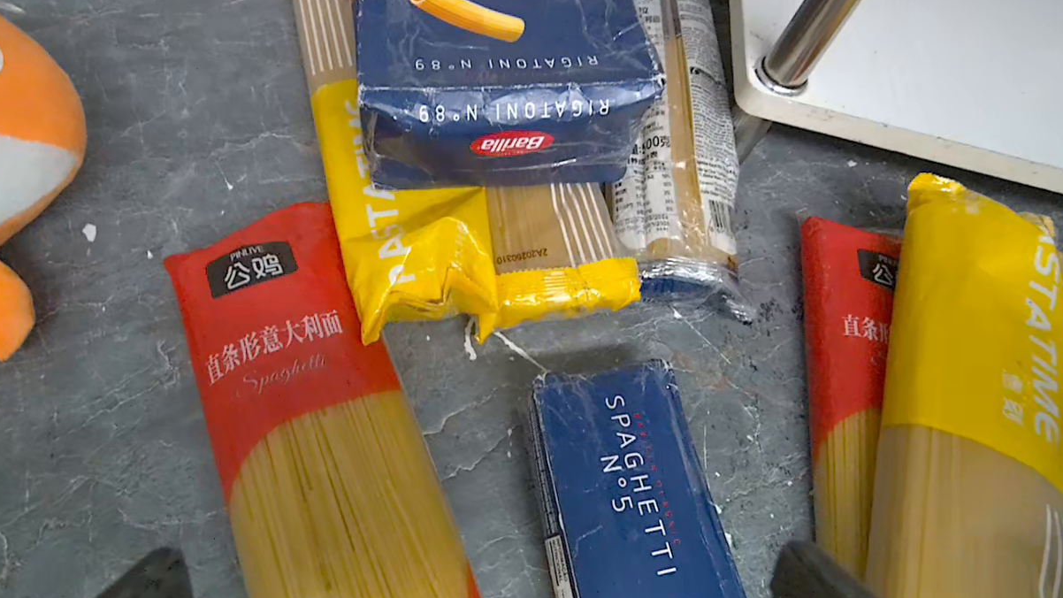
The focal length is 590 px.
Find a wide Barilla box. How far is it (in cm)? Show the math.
Pixel: (510, 62)
Edges: (354, 11), (632, 3)
Span in pixels = sqrt((632 - 354)^2 + (11 - 3)^2) = 278 px
Physical span: about 13.8 cm
Distance from the camera = focal length * physical span / span in pixels = 590 * 13.8 / 278 = 29.3 cm
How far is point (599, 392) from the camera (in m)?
0.27
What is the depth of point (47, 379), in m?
0.27
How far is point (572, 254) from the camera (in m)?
0.30
